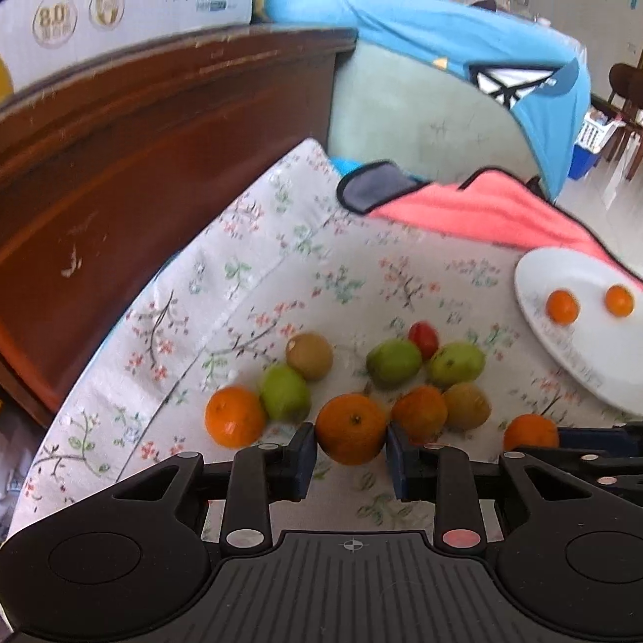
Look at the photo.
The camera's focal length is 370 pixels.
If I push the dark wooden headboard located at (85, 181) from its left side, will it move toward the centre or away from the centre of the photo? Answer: toward the centre
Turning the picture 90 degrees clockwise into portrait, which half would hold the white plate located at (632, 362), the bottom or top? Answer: bottom
